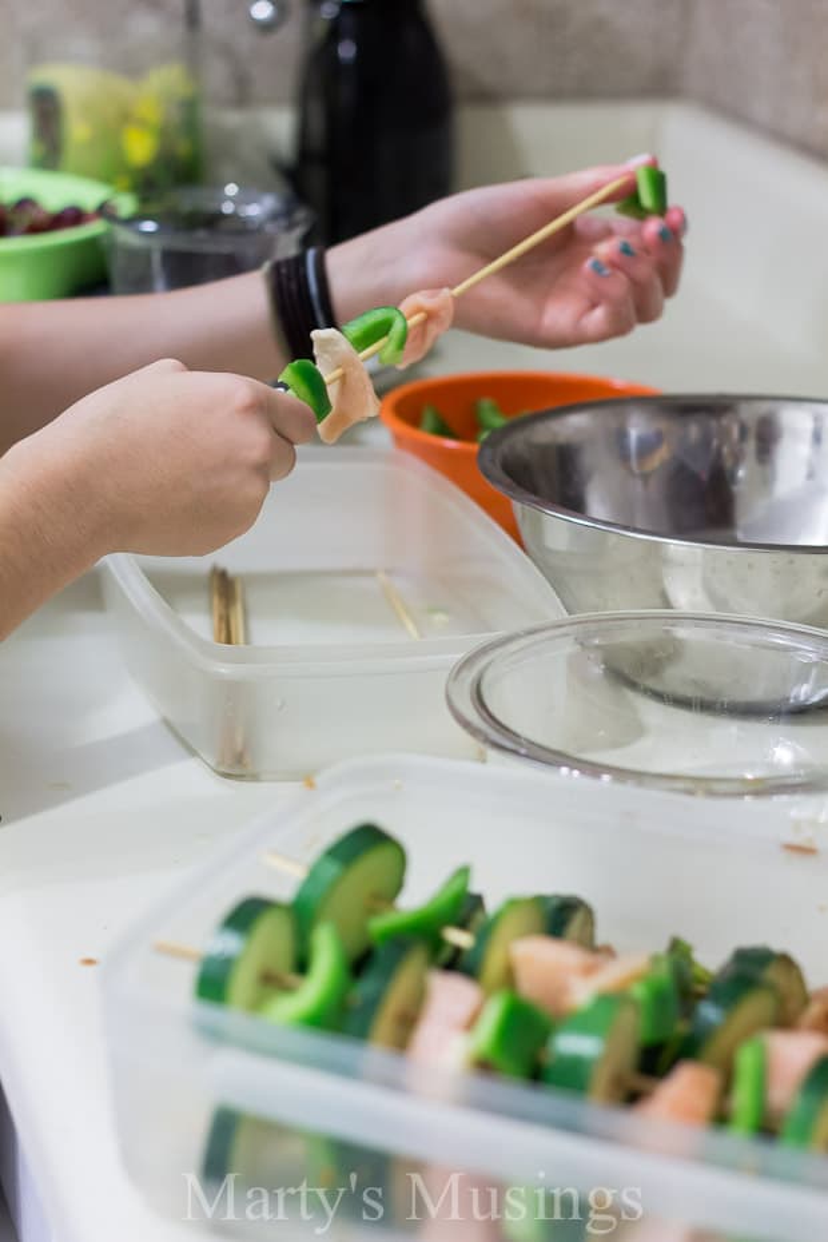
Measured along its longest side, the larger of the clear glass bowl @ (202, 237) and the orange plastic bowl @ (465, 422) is the orange plastic bowl.
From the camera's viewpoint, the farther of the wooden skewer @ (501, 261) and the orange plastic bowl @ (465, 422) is the orange plastic bowl.
